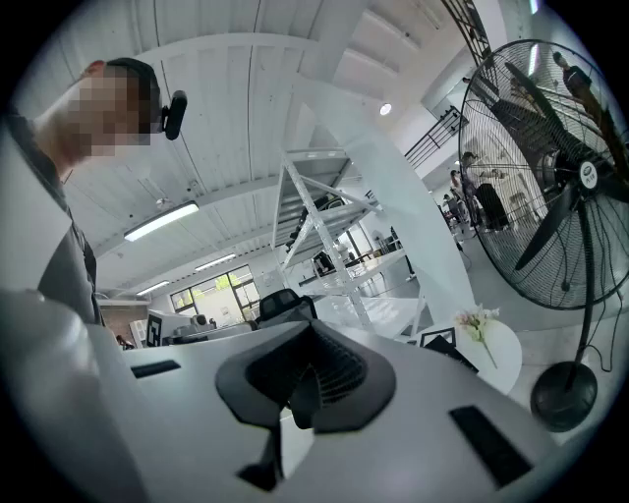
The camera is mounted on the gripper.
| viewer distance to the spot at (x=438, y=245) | 0.65 m |
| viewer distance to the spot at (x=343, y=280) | 0.72 m |
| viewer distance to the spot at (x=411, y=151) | 4.49 m |
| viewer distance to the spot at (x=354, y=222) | 1.40 m |
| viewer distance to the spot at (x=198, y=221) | 2.46 m |
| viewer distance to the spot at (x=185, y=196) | 1.77 m |
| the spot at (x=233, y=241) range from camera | 3.83 m |
